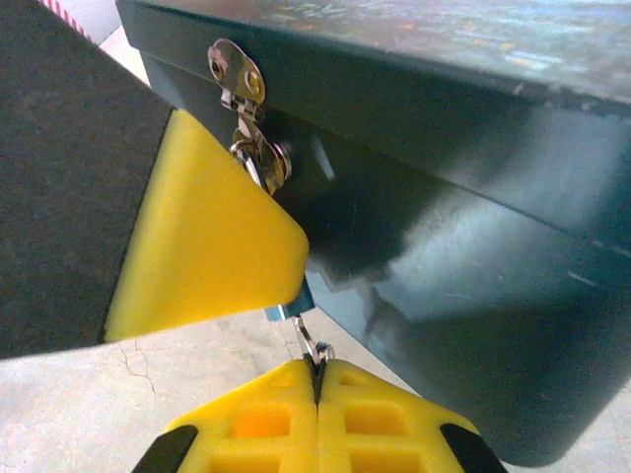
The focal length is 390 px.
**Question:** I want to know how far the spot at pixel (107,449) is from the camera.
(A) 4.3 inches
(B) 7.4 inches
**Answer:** B

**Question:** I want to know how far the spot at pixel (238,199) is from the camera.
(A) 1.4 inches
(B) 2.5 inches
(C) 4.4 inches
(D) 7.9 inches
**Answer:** B

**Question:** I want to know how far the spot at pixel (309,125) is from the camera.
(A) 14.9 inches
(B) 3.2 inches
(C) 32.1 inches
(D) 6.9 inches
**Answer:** B

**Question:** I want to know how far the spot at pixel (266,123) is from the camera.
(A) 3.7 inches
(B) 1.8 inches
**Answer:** A

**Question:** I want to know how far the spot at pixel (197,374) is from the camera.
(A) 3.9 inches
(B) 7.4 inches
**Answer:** B

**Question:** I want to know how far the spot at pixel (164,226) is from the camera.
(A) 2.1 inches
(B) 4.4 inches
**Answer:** A

